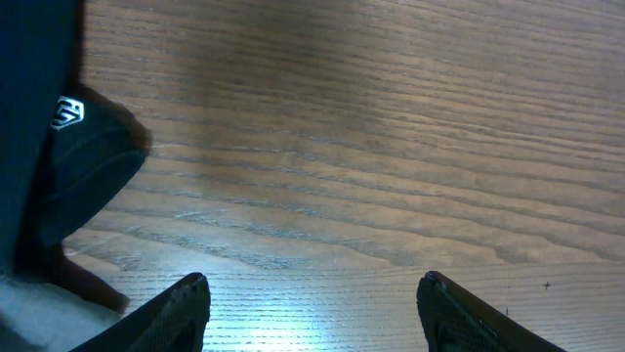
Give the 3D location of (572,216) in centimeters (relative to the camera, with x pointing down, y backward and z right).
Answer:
(3.0, -23.6, 19.4)

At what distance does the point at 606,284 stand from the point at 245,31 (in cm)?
32.3

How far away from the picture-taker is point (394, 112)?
0.20m

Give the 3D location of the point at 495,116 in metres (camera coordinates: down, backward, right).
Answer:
(-0.041, -0.218, 0.125)

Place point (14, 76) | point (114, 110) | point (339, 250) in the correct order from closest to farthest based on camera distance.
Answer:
point (14, 76)
point (114, 110)
point (339, 250)

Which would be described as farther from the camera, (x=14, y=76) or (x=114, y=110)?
(x=114, y=110)

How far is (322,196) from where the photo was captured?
0.20 metres

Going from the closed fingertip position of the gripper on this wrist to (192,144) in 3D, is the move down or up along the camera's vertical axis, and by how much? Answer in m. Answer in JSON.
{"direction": "up", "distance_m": 0.052}

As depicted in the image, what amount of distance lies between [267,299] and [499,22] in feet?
0.78

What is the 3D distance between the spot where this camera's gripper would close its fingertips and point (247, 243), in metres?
0.10

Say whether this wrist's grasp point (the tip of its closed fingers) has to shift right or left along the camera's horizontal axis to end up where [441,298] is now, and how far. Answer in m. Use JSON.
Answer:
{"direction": "right", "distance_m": 0.033}

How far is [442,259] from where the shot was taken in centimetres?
21.4

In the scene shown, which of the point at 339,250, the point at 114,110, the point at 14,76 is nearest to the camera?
the point at 14,76

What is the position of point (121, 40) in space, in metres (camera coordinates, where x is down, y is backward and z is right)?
(-0.072, -0.167, -0.103)

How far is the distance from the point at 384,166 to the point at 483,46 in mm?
109

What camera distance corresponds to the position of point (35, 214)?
147 mm

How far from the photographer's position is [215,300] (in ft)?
0.60

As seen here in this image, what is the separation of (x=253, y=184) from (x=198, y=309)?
10.3 centimetres

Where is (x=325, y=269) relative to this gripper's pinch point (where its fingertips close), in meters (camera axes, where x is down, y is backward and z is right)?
(0.024, -0.102, 0.007)

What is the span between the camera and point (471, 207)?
0.22 meters

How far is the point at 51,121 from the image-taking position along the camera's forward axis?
14.5 cm

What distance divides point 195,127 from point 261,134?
0.04m

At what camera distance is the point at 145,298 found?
0.577 ft

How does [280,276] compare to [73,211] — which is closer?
[73,211]

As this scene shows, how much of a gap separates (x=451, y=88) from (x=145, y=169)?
19.5 cm

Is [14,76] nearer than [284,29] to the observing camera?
Yes

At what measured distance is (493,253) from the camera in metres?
0.22
